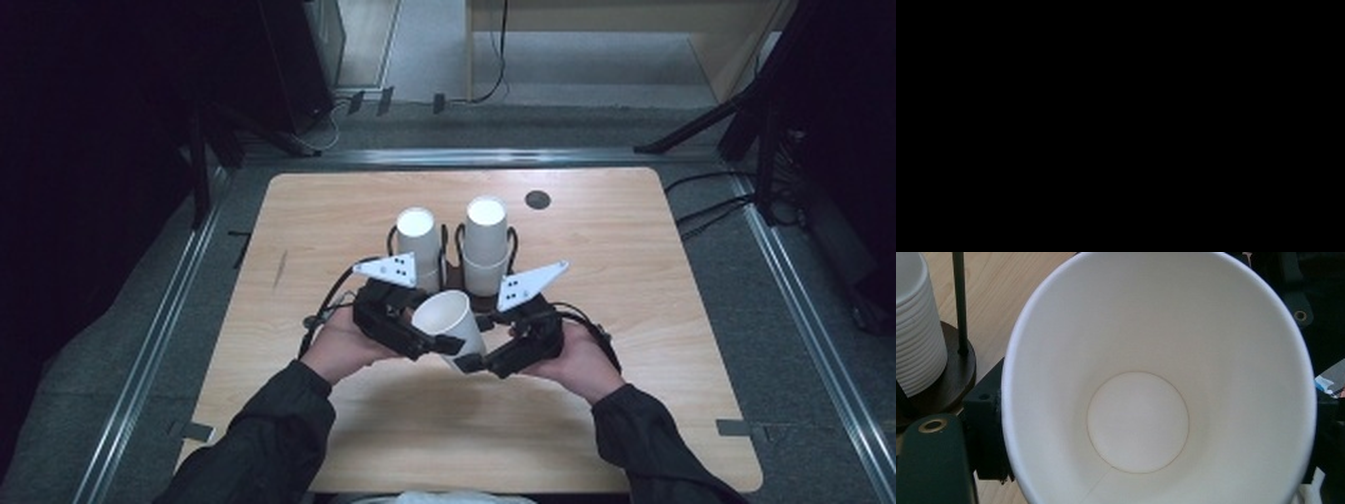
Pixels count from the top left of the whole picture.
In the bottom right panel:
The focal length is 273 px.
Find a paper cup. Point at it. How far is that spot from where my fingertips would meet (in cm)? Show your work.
Where the fingertips would meet: pixel (1128, 367), depth: about 11.2 cm
Paper cup: pixel (1140, 400), depth: about 11.0 cm
Forward = object depth - fingertip depth = 11.0 - 11.2 = -0.2 cm
Right of the fingertips: about 0.5 cm
Down from the fingertips: about 1.3 cm
Total distance = sqrt(forward^2 + right^2 + down^2) = sqrt((-0.2)^2 + 0.5^2 + 1.3^2) = 1.4 cm
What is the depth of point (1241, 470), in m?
0.071
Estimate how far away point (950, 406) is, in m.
0.207
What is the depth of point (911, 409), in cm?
18.7
